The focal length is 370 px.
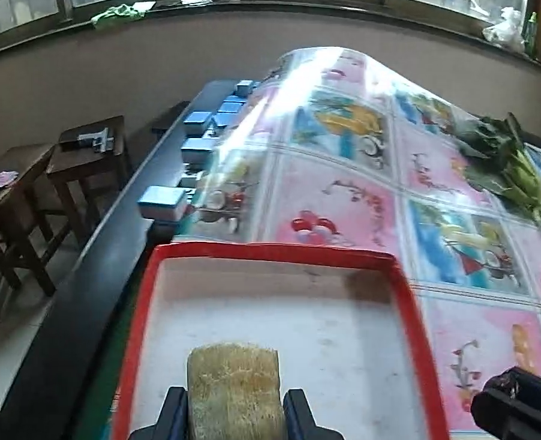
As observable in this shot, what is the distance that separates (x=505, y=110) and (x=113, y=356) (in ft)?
5.191

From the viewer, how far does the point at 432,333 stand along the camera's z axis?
0.912ft

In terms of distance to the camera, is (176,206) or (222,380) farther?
(176,206)

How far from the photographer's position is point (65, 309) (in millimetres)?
279

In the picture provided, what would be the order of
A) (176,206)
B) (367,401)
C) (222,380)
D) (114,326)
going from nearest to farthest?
(222,380) → (367,401) → (114,326) → (176,206)

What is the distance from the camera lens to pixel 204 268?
29.9 cm

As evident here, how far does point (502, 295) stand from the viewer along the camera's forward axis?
313 mm

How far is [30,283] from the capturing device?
1.250 metres

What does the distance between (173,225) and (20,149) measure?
1234 mm

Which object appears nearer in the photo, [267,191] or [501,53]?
[267,191]

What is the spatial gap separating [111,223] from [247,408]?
1.062ft

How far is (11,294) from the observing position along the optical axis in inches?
47.29

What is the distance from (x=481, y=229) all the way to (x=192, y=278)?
0.331 meters

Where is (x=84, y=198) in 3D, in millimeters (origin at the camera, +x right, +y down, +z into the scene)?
(-767, -119, 1410)

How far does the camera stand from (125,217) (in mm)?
374

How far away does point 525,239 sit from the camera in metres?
0.384

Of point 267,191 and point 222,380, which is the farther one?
point 267,191

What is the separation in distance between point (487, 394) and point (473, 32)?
148.2 cm

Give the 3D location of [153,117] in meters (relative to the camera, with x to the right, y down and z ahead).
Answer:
(-0.451, -0.426, 1.392)

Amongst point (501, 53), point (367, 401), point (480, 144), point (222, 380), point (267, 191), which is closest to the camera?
point (222, 380)

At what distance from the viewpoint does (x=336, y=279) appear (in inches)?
12.24

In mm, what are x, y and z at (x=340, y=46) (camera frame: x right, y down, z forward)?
(254, -630, 1209)

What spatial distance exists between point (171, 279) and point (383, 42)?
48.44 inches
